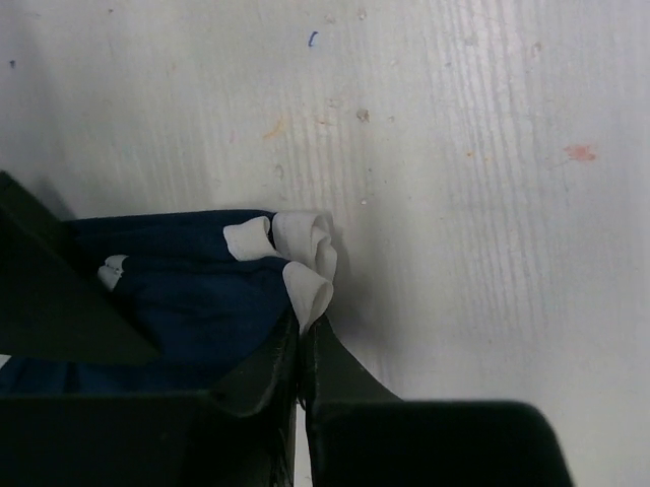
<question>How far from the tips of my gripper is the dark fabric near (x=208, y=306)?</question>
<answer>Approximately 3.8 centimeters.</answer>
